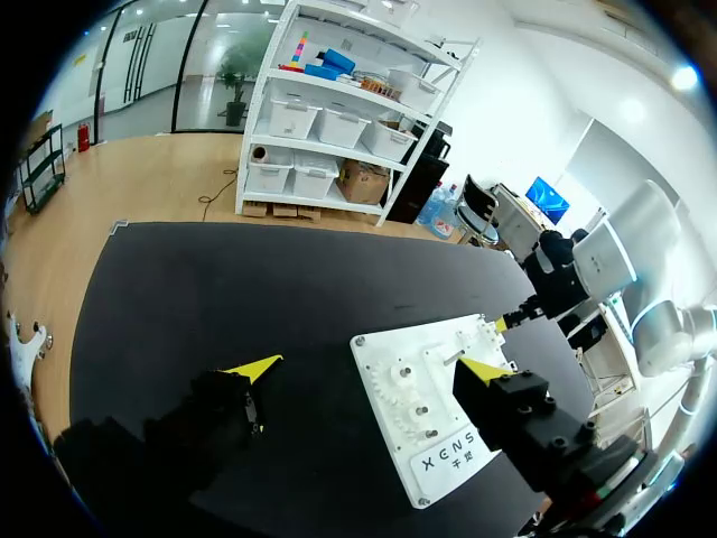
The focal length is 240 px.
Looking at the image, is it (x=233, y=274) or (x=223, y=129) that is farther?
(x=223, y=129)

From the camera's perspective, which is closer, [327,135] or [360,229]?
[327,135]

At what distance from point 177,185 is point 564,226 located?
4236mm

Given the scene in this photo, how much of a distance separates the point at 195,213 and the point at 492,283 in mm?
1552

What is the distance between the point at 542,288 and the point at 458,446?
260 millimetres

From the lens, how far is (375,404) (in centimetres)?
25.2

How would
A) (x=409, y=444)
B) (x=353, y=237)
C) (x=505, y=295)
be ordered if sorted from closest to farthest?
(x=409, y=444), (x=353, y=237), (x=505, y=295)

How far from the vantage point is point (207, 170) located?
1.39 meters

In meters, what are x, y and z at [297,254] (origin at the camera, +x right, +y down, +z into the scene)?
(-0.115, -0.030, 0.365)

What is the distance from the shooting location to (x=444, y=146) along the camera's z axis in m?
1.55

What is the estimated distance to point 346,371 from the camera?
0.27 metres

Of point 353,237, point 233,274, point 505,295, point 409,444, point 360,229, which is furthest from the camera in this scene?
point 360,229

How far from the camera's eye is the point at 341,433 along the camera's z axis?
0.707 feet

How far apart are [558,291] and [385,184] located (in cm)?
149.7

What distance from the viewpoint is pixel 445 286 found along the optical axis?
0.48 meters

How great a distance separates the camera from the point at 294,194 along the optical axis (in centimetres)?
138.8

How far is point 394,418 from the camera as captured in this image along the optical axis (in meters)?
0.24

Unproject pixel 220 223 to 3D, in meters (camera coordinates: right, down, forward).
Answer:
(-0.249, -0.084, 0.332)

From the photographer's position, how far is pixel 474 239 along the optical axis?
140.3cm

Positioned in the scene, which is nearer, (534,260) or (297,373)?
(297,373)

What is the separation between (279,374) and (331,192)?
153.7cm

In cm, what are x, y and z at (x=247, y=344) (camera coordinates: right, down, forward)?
(-14.1, 8.2, 23.8)

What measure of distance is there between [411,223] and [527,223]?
63.27 inches
